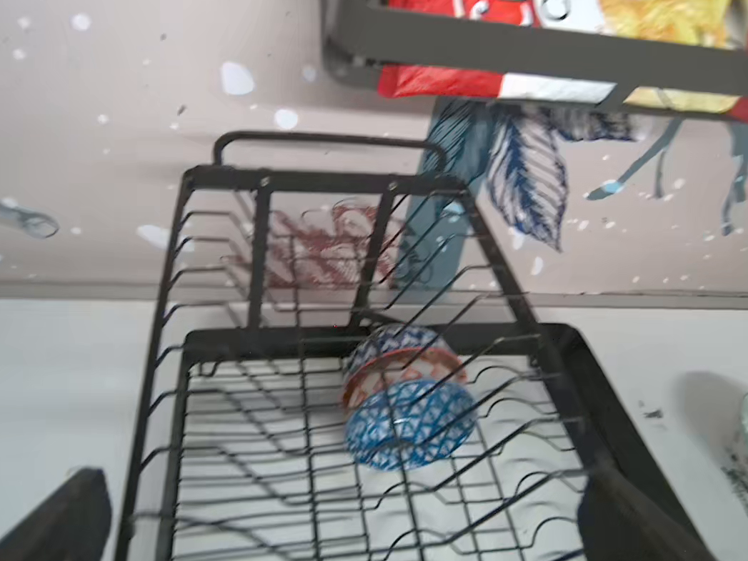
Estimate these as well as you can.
Q: Q: lateral offset of the dish rack at (521, 546) from the end effector's fingertips.
A: right 15.4cm
Q: How much left-right adjustment before the fingers are lined up with the blue geometric bowl at (407, 429)?
A: right 6.0cm
Q: how far till the fingertips are even with the blue geometric bowl at (407, 429)
A: 22.3cm
Q: How far does the hand need to go straight ahead to be even with the dish rack at (521, 546)?
A: 18.0cm
Q: How much should the hand move up or down, in its own frame, to line up with the dish rack at (521, 546)?
A: down 32.5cm
